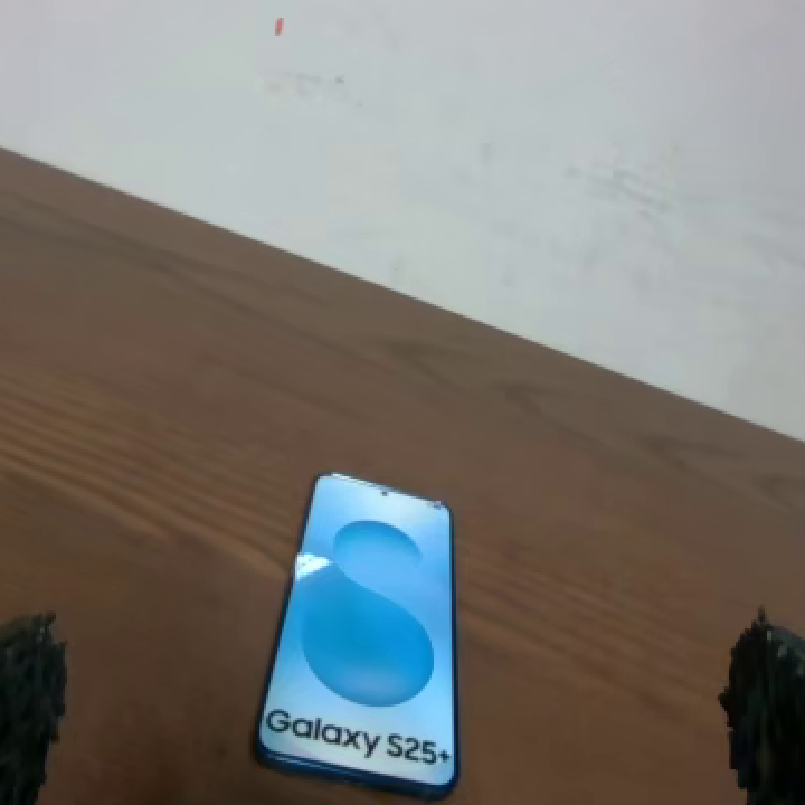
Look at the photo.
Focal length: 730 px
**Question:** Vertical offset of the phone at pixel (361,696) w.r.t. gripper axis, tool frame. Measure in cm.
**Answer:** Down: 14.6cm.

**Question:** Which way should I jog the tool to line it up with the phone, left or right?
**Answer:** Left.

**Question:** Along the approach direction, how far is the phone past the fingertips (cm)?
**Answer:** Roughly 12.5cm.

